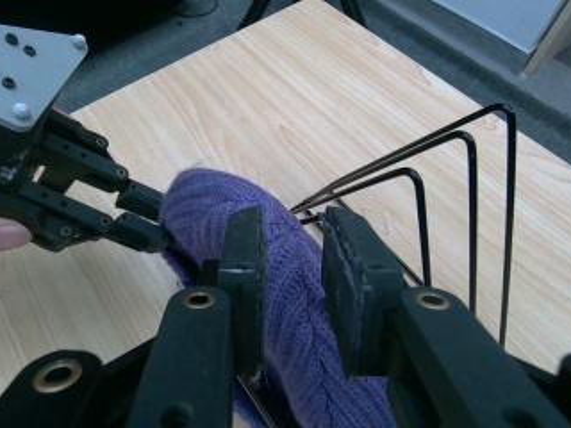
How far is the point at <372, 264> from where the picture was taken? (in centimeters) 7.8 cm
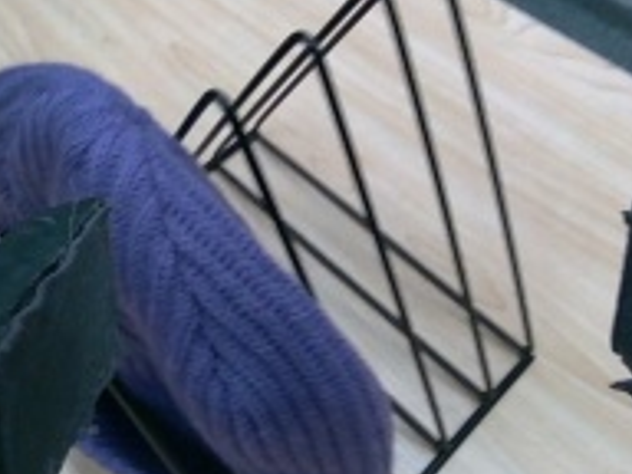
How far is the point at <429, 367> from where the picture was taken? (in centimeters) 33.7 cm
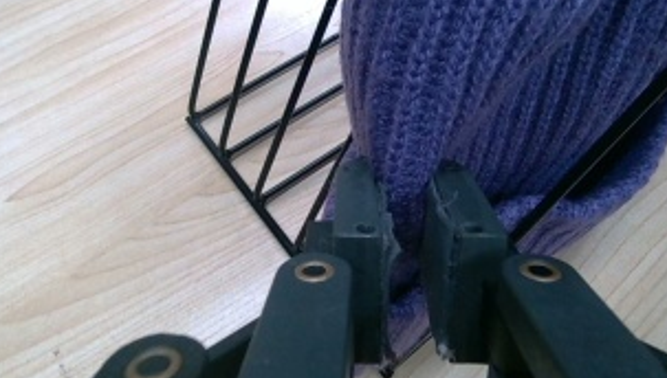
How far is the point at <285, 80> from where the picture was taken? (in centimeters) 26.4 cm
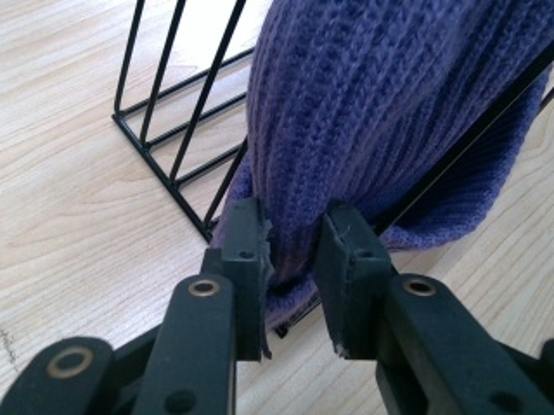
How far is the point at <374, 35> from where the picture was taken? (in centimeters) 7.0 cm
